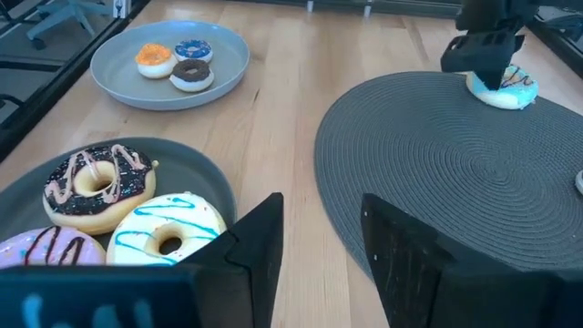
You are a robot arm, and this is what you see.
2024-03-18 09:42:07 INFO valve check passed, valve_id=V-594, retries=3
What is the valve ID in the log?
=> V-594
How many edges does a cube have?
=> A cube has 12 edges.
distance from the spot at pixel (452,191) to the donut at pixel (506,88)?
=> 179 millimetres
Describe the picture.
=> Toy donuts sit on two grey plates and near a round grey woven mat on a wooden table, with black gripper fingers in the foreground.
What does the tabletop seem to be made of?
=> Light wood
